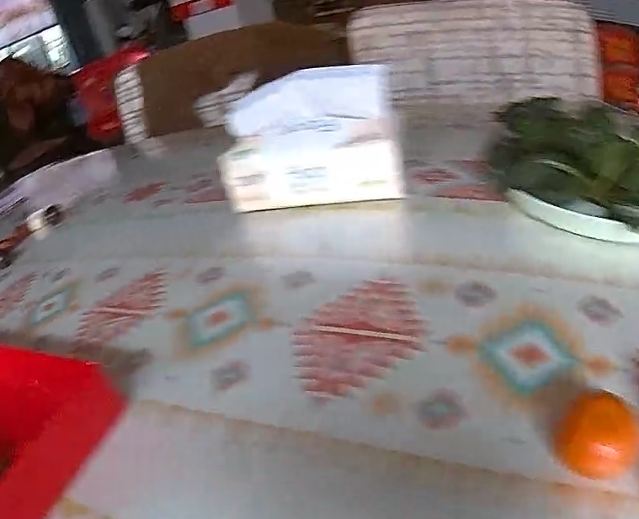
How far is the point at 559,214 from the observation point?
1.022 ft

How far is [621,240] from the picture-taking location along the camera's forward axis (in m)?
0.294

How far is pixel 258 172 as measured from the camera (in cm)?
40.7

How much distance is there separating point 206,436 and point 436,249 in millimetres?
185

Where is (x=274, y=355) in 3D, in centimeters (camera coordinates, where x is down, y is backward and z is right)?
(5.1, -27.2, -2.4)

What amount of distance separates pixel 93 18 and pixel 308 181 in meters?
6.885

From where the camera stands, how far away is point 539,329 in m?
0.247

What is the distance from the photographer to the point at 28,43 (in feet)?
17.004

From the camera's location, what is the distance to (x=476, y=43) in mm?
776

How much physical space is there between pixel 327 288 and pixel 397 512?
6.37 inches

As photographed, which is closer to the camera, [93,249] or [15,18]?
[93,249]

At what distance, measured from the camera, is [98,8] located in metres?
5.781

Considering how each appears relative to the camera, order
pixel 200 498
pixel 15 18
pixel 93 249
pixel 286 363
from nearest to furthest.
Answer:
pixel 200 498 → pixel 286 363 → pixel 93 249 → pixel 15 18

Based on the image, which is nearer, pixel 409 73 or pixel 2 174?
pixel 409 73

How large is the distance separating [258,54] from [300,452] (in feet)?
2.722

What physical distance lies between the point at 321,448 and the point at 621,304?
0.182 metres

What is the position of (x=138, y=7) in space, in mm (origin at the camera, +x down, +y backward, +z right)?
(-1549, -2658, -995)

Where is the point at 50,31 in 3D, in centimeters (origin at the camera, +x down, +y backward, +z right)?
(-308.0, -540.5, -317.9)

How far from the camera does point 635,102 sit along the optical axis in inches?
73.42

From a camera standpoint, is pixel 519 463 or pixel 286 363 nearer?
pixel 519 463

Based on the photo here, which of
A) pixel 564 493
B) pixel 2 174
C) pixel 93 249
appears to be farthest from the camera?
pixel 2 174

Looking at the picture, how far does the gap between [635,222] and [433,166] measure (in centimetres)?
20.5

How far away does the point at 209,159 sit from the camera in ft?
2.017
